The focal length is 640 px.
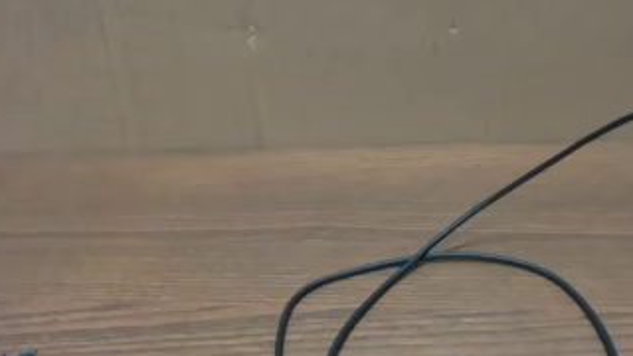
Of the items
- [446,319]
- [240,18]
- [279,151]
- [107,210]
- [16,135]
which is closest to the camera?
[446,319]

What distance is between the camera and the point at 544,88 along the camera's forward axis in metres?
0.581

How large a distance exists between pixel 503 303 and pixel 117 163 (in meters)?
0.427

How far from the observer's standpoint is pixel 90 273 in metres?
0.483

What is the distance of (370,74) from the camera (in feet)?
1.987

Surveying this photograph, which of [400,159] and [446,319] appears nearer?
[446,319]

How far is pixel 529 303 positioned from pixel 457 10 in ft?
0.941

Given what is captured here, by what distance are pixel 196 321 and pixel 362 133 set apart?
283 millimetres

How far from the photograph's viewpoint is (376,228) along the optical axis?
49.4 cm

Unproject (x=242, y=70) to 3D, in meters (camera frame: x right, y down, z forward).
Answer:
(-0.071, -0.106, 0.629)

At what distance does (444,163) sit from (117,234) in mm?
289

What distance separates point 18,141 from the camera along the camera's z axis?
0.708m

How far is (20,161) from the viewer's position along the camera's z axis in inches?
27.55

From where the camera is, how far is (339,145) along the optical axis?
64.2 cm

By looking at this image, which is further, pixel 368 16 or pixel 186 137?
pixel 186 137

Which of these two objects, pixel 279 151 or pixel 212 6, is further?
pixel 279 151

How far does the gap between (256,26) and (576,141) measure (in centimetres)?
32.1

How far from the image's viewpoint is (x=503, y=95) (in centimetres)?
59.2

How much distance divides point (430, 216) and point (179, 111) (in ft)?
0.968

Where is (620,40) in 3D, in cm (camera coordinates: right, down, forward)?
(27.0, -12.2, 55.1)

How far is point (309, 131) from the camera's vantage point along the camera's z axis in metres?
0.642

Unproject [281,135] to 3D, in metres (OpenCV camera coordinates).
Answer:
(-0.034, -0.043, 0.649)

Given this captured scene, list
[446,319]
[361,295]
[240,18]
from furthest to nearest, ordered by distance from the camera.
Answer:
[240,18], [361,295], [446,319]
